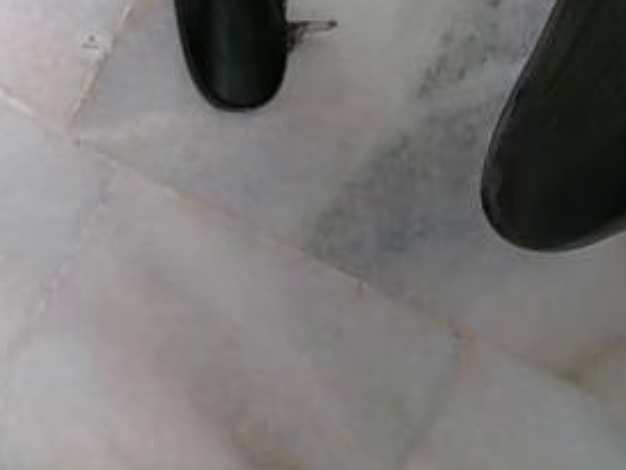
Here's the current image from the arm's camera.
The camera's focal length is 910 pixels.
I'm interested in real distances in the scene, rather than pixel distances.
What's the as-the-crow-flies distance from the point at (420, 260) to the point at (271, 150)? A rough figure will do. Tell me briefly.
Close to 5 in.

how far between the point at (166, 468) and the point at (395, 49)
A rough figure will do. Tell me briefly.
13 in

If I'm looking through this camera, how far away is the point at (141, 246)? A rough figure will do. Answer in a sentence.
It's about 24 in away.

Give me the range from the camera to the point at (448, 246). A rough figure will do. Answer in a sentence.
Its depth is about 26 in.

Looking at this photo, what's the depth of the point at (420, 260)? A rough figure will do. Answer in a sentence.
I'd estimate 25 in.

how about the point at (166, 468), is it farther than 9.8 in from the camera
yes

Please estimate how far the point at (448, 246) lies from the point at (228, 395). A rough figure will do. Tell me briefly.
Straight line: 7 in.

